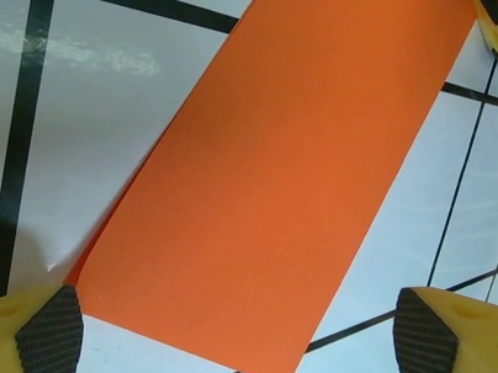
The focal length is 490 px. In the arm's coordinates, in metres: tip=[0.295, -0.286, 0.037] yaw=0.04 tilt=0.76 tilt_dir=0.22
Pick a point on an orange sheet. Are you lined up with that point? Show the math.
Orange sheet: at (221, 257)
Spot straight below the gripper: (155, 249)
Gap right in the image ≈ 0.020 m
Gap up in the image ≈ -0.011 m
Image right, in the arm's axes = (cos(yaw), sin(yaw)) = (cos(0.04), sin(0.04)) = (0.999, 0.040)
Image up, in the arm's axes = (-sin(yaw), cos(yaw)) = (-0.040, 0.999)
Move = gap right × image right + gap up × image up = 0.020 × (0.999, 0.040) + (-0.011) × (-0.040, 0.999) = (0.020, -0.010) m
Target = tip + move = (0.295, -0.286) + (0.020, -0.010) = (0.315, -0.296) m
Length of the move = √(0.020² + (-0.010)²) = 0.022 m
Lined up (within 0.02 m)? 0.022 ≥ 0.02, so no
